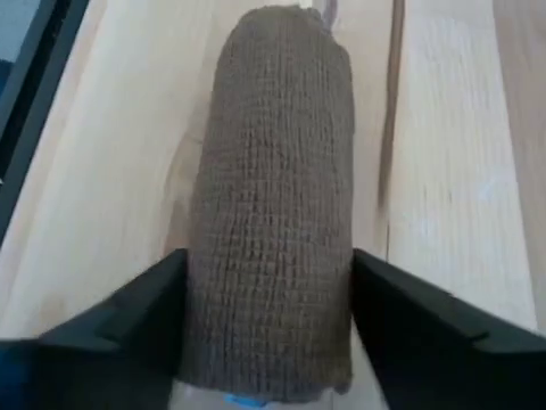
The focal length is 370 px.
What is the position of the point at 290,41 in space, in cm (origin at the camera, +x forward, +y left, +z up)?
(11.3, -0.5, 5.0)

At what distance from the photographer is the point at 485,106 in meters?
0.17

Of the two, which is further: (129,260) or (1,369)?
(129,260)

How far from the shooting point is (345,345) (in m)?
0.09

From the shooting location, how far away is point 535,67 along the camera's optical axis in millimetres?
177

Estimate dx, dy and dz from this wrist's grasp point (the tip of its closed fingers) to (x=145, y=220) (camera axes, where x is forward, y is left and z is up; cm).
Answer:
(1.5, 4.4, 1.3)

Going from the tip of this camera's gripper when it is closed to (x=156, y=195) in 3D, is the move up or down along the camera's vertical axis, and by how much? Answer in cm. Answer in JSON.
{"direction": "up", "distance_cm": 2.2}

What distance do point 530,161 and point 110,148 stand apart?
6.53 inches

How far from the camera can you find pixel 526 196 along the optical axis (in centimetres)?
15.3

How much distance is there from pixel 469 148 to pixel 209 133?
0.353ft

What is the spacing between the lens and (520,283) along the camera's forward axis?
140 millimetres

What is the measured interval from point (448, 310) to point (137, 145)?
111 millimetres

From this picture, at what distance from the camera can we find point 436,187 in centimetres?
14.8

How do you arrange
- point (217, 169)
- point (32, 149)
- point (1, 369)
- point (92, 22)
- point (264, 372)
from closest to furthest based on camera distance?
point (1, 369) < point (264, 372) < point (217, 169) < point (32, 149) < point (92, 22)

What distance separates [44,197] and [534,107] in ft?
0.66

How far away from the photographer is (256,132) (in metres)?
0.10

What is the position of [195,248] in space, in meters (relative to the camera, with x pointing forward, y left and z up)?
(0.095, 0.020, -0.011)

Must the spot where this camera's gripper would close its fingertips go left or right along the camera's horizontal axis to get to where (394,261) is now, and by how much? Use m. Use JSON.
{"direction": "right", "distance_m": 0.042}

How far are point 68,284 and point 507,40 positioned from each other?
0.694 ft

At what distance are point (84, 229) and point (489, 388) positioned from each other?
0.12 meters

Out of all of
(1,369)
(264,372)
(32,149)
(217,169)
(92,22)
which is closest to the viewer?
(1,369)

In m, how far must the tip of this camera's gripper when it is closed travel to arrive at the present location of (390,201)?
0.06

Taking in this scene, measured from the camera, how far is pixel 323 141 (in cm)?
10.7

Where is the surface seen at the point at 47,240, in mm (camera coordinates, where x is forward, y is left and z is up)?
(117, 75, -12)

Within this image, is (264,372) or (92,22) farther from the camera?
(92,22)

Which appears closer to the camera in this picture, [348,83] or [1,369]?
[1,369]

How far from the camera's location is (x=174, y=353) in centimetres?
8.0
